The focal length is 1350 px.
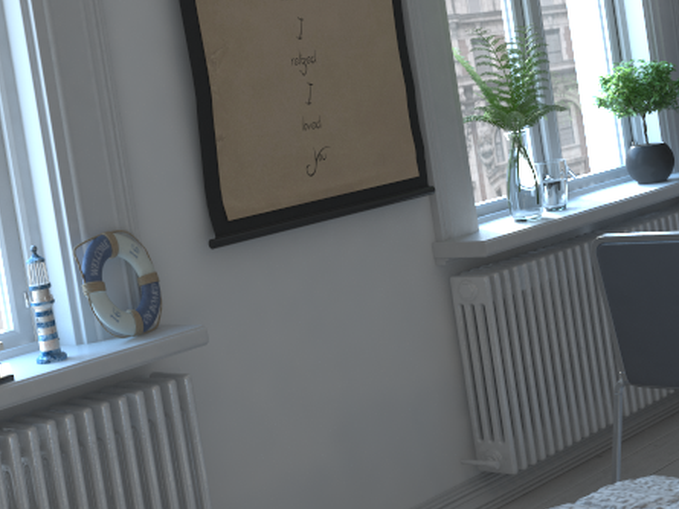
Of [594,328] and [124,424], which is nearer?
[124,424]

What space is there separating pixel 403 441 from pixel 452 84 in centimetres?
98

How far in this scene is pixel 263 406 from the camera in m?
3.24

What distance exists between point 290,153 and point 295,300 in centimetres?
36

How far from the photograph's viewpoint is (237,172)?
10.4ft

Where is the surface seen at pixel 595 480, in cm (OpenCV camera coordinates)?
(72, 64, 388)

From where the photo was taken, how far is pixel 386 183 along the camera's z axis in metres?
3.51

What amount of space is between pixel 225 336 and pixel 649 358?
0.96 metres

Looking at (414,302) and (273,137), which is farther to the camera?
(414,302)

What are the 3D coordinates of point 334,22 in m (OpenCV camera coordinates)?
(-0.01, -0.59, 3.39)

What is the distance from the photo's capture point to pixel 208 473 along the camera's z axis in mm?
3117

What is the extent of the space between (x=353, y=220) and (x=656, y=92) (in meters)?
1.32

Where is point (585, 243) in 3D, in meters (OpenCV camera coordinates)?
(0.72, -0.03, 3.96)

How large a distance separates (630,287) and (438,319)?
0.81 meters

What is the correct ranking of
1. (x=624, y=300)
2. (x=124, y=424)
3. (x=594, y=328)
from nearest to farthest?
(x=124, y=424)
(x=624, y=300)
(x=594, y=328)

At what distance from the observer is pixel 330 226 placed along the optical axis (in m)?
3.41

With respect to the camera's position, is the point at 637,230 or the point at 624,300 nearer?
the point at 624,300

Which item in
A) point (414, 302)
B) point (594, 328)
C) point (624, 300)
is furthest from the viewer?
point (594, 328)

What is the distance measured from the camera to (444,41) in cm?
371

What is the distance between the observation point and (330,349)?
134 inches

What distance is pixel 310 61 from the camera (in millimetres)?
3320

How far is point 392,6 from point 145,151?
0.90 metres

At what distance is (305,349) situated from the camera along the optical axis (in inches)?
132
